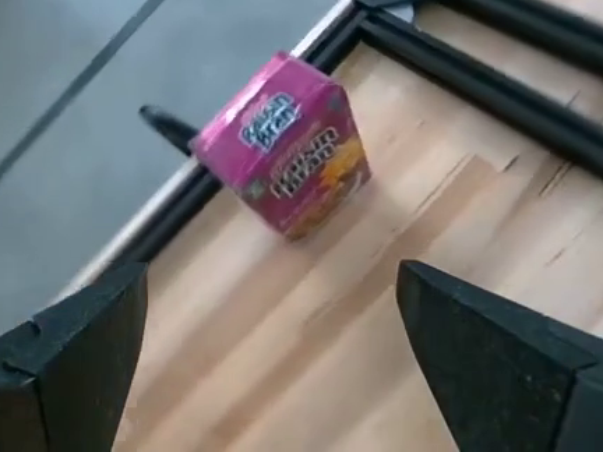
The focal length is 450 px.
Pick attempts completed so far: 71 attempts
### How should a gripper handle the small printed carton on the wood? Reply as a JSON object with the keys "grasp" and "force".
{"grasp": "close the jaws on two opposite sides", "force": "gentle, to avoid crushing it"}

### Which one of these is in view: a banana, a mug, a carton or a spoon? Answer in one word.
Carton

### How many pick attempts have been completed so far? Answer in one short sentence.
71 attempts have been completed so far.

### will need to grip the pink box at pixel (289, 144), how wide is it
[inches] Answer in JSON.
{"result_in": 2.9}

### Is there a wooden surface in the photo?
Yes, there is a light wooden surface.

